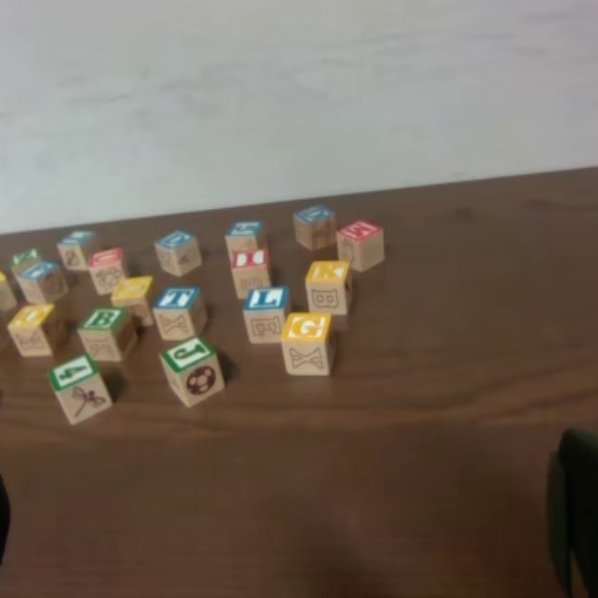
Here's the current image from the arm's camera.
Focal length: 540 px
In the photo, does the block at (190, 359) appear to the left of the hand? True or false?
True
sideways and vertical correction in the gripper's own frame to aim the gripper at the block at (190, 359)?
49 mm to the left, then 109 mm down
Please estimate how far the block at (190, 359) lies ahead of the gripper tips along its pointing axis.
226 mm
